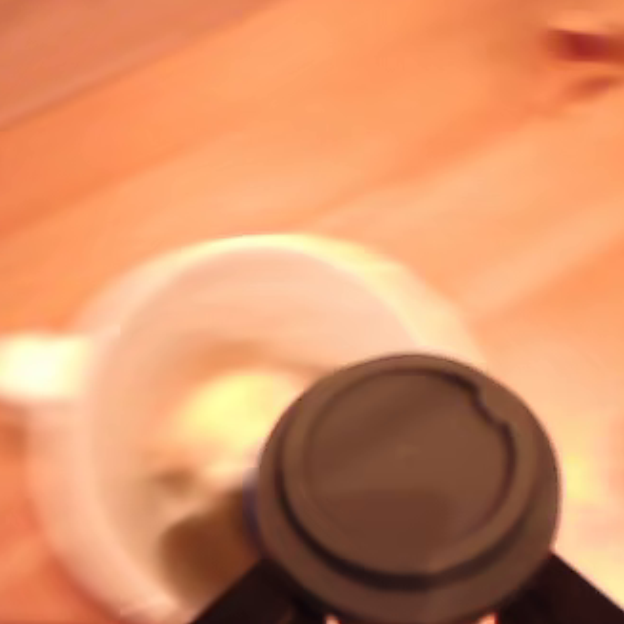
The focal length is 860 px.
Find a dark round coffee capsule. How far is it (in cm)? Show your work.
Location: (409, 483)
Edge pixels: (301, 395), (517, 589)
Apparent span = sqrt((517 - 301)^2 + (589 - 395)^2) = 290 px
True span: about 3.0 cm
Depth = focal length * true span / apparent span = 860 * 3.0 / 290 = 8.9 cm
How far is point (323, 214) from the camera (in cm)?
26.7
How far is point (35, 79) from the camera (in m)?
0.280
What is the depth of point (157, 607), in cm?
16.6
